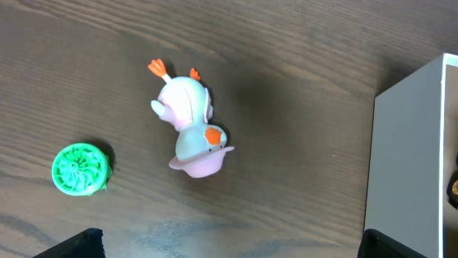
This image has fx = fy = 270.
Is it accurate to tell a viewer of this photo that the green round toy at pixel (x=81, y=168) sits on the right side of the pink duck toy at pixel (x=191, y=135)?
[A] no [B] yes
A
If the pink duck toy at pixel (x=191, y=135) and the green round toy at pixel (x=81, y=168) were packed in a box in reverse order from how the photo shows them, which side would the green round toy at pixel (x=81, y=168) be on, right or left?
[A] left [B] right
B
